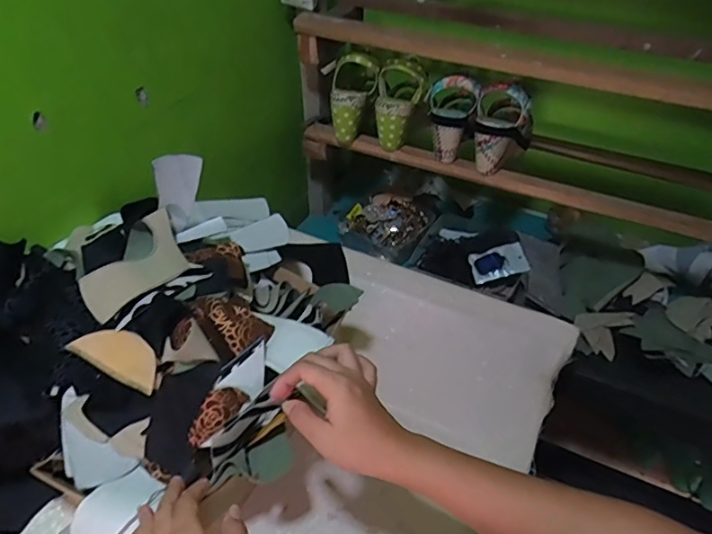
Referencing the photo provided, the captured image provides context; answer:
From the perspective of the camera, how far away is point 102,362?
532 millimetres

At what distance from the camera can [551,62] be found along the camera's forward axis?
0.738 meters

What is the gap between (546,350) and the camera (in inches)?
29.85

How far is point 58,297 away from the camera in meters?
0.555

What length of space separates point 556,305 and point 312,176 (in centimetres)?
56.6

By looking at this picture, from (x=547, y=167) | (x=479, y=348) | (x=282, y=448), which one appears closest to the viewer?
(x=282, y=448)

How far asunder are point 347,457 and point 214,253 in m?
0.315

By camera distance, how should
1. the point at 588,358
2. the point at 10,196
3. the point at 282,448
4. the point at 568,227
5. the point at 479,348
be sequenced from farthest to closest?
the point at 568,227
the point at 588,358
the point at 479,348
the point at 10,196
the point at 282,448

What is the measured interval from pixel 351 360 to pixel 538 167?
0.729m

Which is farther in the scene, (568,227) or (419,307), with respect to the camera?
(568,227)

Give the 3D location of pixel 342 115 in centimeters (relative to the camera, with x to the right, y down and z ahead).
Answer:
(-2.4, -26.0, 91.6)

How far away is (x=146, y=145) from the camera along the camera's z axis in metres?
0.749

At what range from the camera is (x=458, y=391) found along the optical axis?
0.699 m

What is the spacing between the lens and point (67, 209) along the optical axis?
2.121 ft

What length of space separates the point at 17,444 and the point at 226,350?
24.5 centimetres

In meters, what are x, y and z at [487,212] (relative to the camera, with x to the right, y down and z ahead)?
(0.310, -0.128, 1.252)

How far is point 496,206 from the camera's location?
4.065 feet

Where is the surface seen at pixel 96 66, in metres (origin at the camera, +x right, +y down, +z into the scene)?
(-0.318, -0.245, 0.653)

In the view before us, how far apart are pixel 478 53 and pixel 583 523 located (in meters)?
0.643

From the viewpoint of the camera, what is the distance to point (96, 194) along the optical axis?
0.683 m

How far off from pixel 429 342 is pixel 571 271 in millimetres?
421

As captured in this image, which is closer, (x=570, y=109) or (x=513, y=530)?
(x=513, y=530)

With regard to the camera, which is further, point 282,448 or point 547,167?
point 547,167
